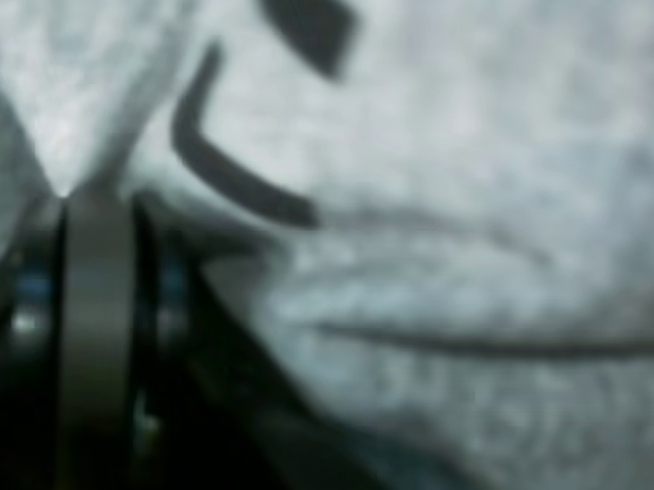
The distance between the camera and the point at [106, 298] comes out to 9.2 cm.
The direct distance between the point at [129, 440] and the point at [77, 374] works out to 1.1 cm.
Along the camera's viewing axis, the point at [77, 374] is 9.0 cm out.
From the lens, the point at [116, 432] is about 9.2 cm away.
